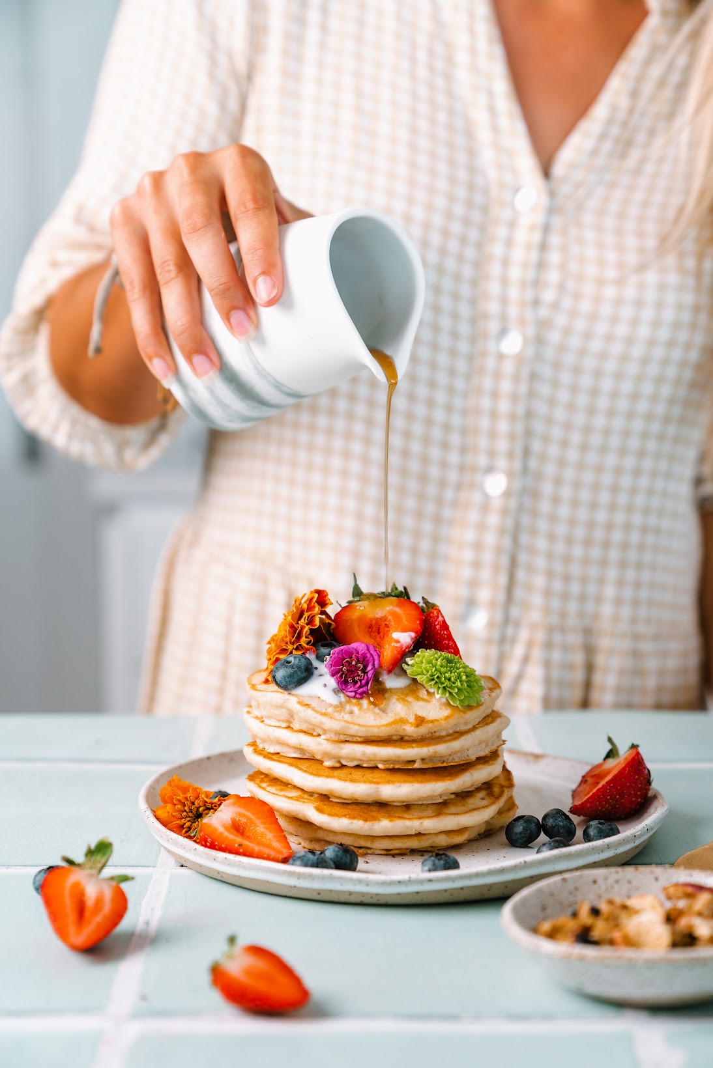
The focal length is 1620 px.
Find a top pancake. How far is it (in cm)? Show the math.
Pixel: (370, 712)
Edges: (252, 709), (487, 714)
Size in pixels = sqrt((487 - 252)^2 + (714 - 709)^2) = 235 px
True size ≈ 10.3 cm
Distance from the camera = focal length * true size / size in pixels = 1620 * 10.3 / 235 = 71.0 cm
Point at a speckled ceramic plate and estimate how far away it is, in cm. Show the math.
Pixel: (404, 869)
Edges: (165, 844), (644, 844)
Size in pixels = 644 - 165 = 479 px
True size ≈ 19.8 cm
Distance from the camera = focal length * true size / size in pixels = 1620 * 19.8 / 479 = 67.0 cm
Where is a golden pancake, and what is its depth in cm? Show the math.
Pixel: (382, 749)
Edges: (255, 740), (499, 744)
Size in pixels = sqrt((499 - 255)^2 + (744 - 740)^2) = 244 px
True size ≈ 10.7 cm
Distance from the camera = focal length * true size / size in pixels = 1620 * 10.7 / 244 = 71.0 cm
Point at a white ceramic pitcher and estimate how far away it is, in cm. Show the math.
Pixel: (312, 320)
Edges: (195, 415), (410, 240)
Size in pixels = sqrt((410 - 195)^2 + (415 - 240)^2) = 277 px
True size ≈ 13.0 cm
Distance from the camera = focal length * true size / size in pixels = 1620 * 13.0 / 277 = 76.0 cm
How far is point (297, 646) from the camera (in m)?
0.735
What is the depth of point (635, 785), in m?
0.726
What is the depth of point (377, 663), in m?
0.716
